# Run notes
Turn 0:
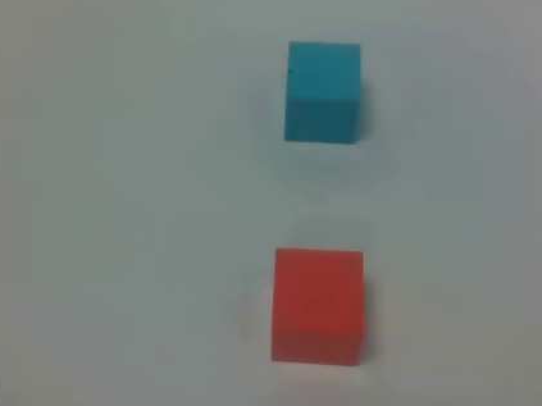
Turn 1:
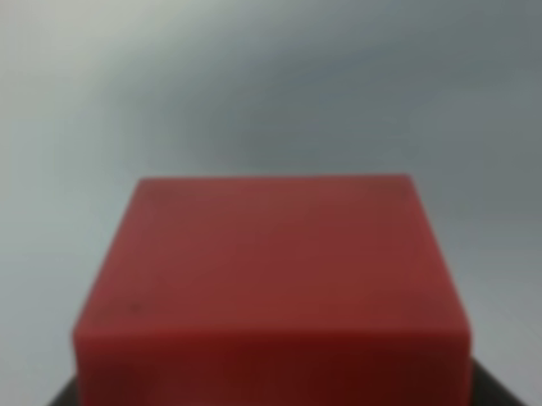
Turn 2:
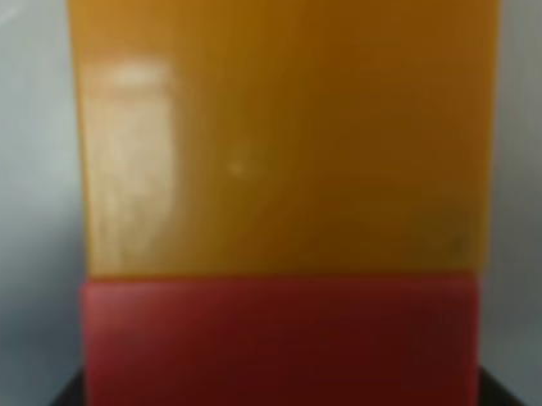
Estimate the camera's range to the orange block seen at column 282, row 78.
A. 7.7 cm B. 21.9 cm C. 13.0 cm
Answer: A
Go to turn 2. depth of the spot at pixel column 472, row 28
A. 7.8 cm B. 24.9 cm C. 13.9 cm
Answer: A
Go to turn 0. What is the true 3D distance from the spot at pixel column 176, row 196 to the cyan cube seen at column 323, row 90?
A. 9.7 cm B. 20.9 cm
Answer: A
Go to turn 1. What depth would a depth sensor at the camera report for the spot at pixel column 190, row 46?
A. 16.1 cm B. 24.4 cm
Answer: A
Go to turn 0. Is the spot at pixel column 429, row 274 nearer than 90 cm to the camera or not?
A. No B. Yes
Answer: B
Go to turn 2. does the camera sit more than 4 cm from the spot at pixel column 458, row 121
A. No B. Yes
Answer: B
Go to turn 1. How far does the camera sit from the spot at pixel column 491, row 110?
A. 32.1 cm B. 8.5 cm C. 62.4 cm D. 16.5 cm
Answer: D
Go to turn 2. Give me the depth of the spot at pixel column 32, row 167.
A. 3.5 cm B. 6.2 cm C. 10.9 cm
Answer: C
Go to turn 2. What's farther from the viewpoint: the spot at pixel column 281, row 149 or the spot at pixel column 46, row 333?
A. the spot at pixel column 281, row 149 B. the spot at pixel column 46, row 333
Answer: B
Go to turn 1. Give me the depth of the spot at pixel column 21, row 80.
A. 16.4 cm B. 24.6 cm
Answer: A
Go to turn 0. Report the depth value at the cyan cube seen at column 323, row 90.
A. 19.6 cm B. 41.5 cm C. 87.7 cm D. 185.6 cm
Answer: B
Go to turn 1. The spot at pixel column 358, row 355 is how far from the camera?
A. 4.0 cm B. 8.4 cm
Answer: B
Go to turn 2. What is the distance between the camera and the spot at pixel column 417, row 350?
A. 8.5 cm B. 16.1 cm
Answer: A
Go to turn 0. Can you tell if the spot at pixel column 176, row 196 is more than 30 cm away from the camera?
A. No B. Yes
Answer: B
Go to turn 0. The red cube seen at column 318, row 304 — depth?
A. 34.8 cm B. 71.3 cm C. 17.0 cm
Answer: A
